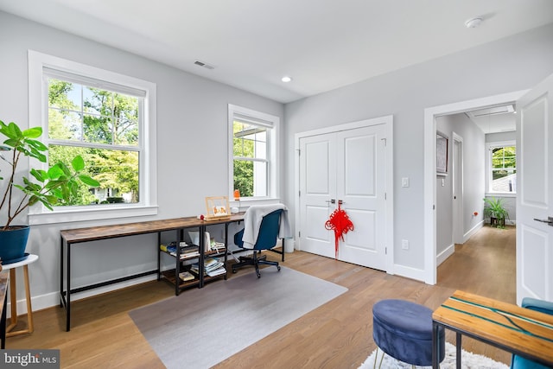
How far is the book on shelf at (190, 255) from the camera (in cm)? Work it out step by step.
Edge pixels: (179, 257), (199, 254)
Actual span ≈ 22.9 cm
Span in pixels = √((199 - 179)² + (257 - 254)²) = 20 px
Focal length ≈ 260 px
Depth = focal length · actual span / span in pixels = 260 · 22.9 / 20 = 297.7 cm
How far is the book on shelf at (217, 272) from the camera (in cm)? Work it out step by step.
Edge pixels: (207, 275), (225, 268)
Actual span ≈ 23.1 cm
Span in pixels = √((225 - 207)² + (275 - 268)²) = 19 px
Depth = focal length · actual span / span in pixels = 260 · 23.1 / 19 = 316.1 cm
